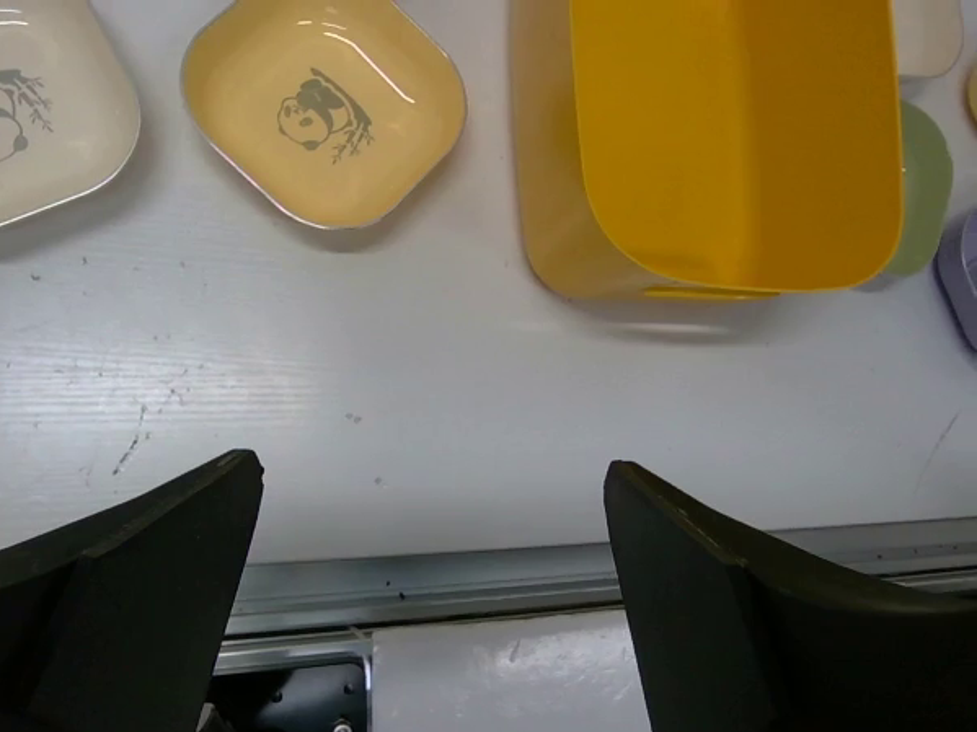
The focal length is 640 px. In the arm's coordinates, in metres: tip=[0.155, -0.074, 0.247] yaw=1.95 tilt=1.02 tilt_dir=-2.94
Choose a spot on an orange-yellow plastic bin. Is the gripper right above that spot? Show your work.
Orange-yellow plastic bin: at (710, 145)
Going straight down, the gripper lands at: (331, 466)
Offset right in the picture ≈ 0.267 m
Offset up in the picture ≈ 0.238 m
Picture right, in the arm's axes = (cos(yaw), sin(yaw)) = (cos(1.95), sin(1.95)) = (-0.370, 0.929)
Picture up, in the arm's axes = (-sin(yaw), cos(yaw)) = (-0.929, -0.370)
Move = offset right × picture right + offset up × picture up = 0.267 × (-0.370, 0.929) + 0.238 × (-0.929, -0.370) = (-0.320, 0.160) m
Goal = tip + move = (0.155, -0.074) + (-0.320, 0.160) = (-0.165, 0.086) m
Distance to move = √((-0.320)² + 0.160²) = 0.358 m
Lined up (within 0.02 m)? 0.358 ≥ 0.02, so no
